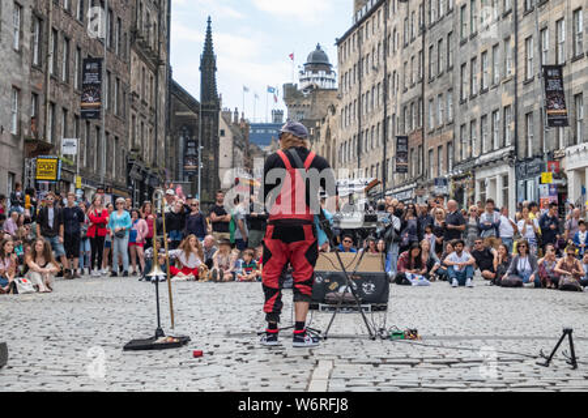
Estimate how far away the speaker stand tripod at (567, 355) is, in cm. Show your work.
Edge pixels: (571, 327), (571, 368)
Physical size ≈ 29.8 cm
Size in pixels = 368 − 327 = 41 px
Focal length ≈ 900 px
Distance from the camera = focal length × physical size ÷ size in pixels = 900 × 29.8 ÷ 41 = 654.1 cm
